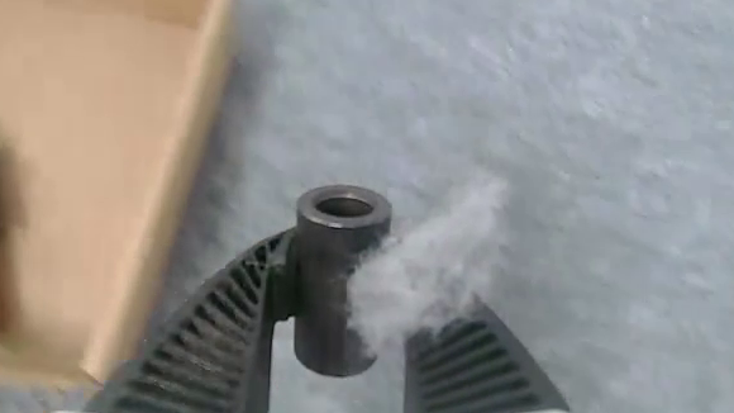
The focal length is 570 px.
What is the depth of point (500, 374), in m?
0.090
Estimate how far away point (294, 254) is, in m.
0.122
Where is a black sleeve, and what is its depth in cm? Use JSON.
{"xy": [332, 278], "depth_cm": 11.3}
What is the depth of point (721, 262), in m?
0.339
